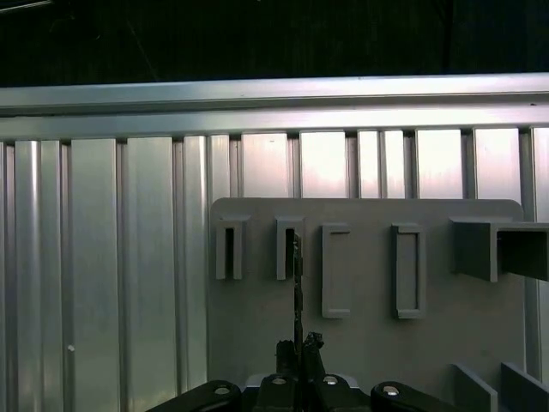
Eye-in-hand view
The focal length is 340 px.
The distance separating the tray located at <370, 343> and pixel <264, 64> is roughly 95 cm.
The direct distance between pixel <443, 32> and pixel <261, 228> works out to 108 cm.
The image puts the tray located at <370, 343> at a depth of 22 cm.
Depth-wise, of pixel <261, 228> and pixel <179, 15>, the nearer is pixel <261, 228>.
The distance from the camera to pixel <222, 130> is 23 cm.
